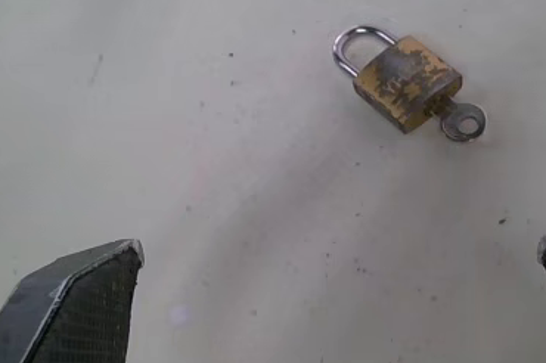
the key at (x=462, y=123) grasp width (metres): 0.01
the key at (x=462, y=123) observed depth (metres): 0.16
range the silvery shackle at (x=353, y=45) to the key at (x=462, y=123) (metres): 0.05
